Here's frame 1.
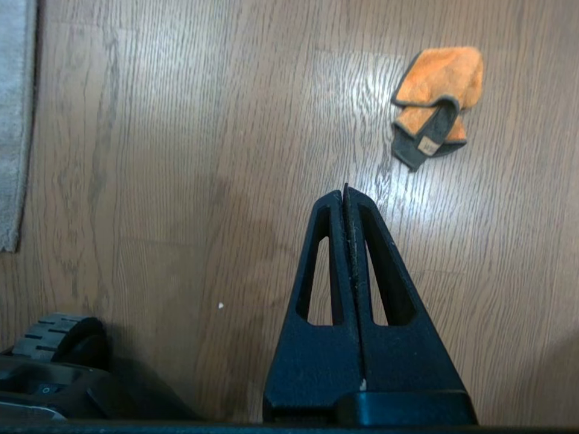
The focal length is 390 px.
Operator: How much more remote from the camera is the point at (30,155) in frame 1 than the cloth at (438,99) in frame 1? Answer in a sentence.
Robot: Relative to the camera, the point at (30,155) in frame 1 is deeper than the cloth at (438,99) in frame 1 by 99 mm.
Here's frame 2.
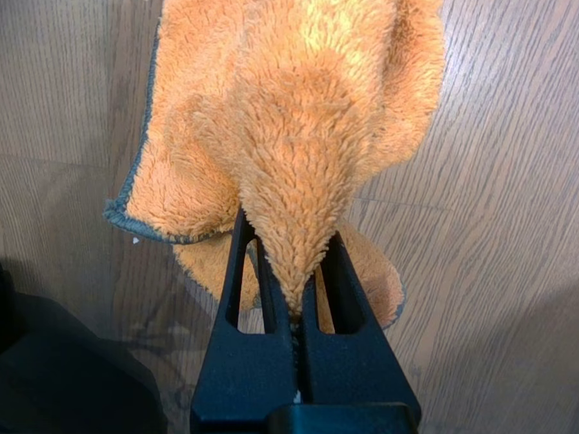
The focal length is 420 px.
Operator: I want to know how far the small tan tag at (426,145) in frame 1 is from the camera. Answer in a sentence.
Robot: The small tan tag at (426,145) in frame 1 has a depth from the camera of 515 mm.
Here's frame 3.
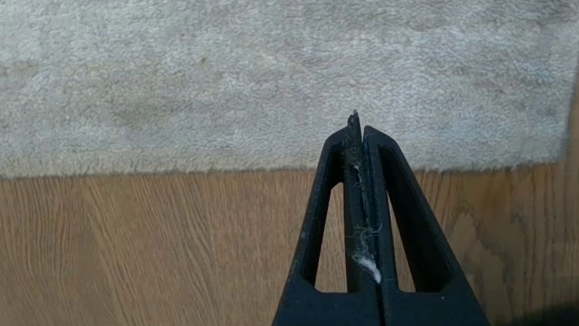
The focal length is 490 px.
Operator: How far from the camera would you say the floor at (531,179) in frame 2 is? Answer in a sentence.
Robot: The distance between the lens and the floor at (531,179) in frame 2 is 456 mm.
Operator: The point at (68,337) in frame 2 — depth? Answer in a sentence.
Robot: The distance from the camera to the point at (68,337) in frame 2 is 475 mm.
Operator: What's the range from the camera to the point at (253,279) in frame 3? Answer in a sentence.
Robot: Relative to the camera, the point at (253,279) in frame 3 sits at a depth of 554 mm.
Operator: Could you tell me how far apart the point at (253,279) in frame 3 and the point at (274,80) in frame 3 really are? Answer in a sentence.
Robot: Taking depth into account, the point at (253,279) in frame 3 and the point at (274,80) in frame 3 are 235 mm apart.
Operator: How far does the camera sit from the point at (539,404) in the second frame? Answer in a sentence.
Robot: The point at (539,404) in the second frame has a depth from the camera of 572 mm.
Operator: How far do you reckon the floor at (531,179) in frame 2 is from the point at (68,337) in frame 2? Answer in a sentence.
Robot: The 3D distance between the floor at (531,179) in frame 2 and the point at (68,337) in frame 2 comes to 551 mm.
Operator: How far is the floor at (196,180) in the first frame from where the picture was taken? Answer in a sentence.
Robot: The camera is separated from the floor at (196,180) in the first frame by 572 mm.
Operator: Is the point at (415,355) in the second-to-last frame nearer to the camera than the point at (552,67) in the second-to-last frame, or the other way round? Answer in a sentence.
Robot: Looking at the point at (552,67) in the second-to-last frame and the point at (415,355) in the second-to-last frame, what sits nearer the lens is the point at (552,67) in the second-to-last frame.
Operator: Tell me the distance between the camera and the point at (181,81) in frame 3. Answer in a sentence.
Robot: The point at (181,81) in frame 3 is at a depth of 459 mm.
